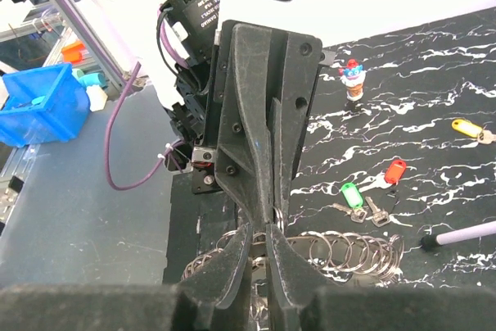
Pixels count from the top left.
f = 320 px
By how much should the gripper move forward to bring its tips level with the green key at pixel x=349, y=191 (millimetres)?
248 mm forward.

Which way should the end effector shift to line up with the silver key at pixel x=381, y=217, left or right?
It's right for the silver key at pixel x=381, y=217.

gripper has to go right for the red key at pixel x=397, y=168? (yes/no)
yes

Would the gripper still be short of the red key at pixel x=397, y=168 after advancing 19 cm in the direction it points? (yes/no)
yes

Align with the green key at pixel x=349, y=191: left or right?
Right, that's it.

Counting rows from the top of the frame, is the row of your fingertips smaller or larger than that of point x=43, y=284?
The row number is smaller for the fingertips.

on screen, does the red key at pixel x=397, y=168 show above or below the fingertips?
The red key at pixel x=397, y=168 appears above the fingertips in the image.

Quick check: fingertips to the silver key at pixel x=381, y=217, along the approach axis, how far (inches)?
Roughly 7.7 in ahead of the tips.

